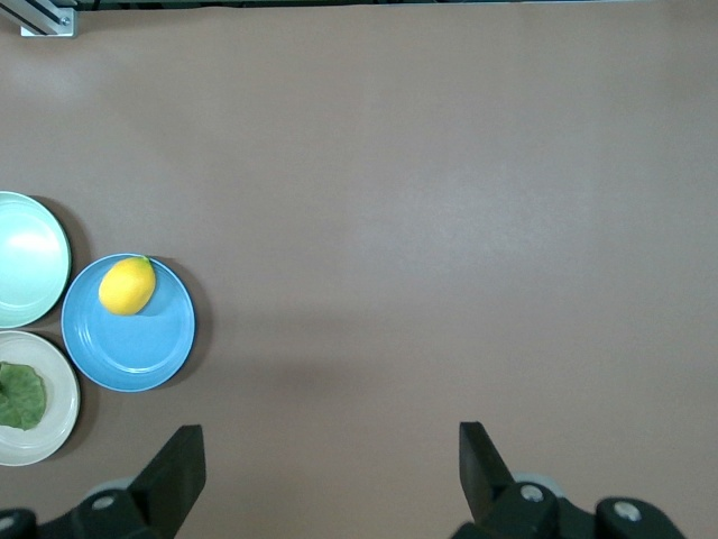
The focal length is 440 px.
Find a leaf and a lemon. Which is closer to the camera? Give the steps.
Leaf: at (24, 401), depth ≈ 64.4 cm
Lemon: at (128, 283), depth ≈ 58.3 cm
Comparison: 58.3 < 64.4
Closer: lemon
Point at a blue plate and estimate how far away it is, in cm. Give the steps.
Location: (132, 353)
Edge pixels: (62, 322), (194, 322)
Span in the image = 194 - 62 = 132 px
Actual span ≈ 19.4 cm
Distance from the camera = focal length * actual span / span in the image = 440 * 19.4 / 132 = 64.7 cm
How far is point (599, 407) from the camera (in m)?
0.603
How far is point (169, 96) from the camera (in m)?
0.638
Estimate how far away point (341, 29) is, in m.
0.617
